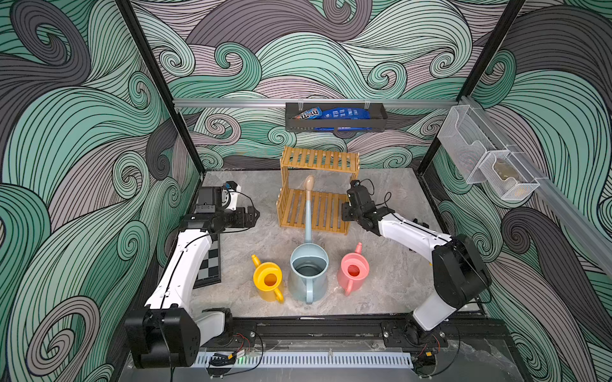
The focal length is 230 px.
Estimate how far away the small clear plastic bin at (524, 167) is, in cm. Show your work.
True size ≈ 14.1 cm
Endpoints: (509, 149), (539, 185)
Size in pixels = sqrt((539 - 509)^2 + (185 - 149)^2) = 47 px
Distance from the camera = focal length * true size / size in pixels = 230 * 14.1 / 47 = 69.0 cm
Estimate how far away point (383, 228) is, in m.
0.628
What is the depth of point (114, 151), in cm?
70.0
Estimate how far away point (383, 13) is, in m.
0.754
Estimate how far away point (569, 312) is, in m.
0.589
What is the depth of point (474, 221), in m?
0.907
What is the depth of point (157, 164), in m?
0.916
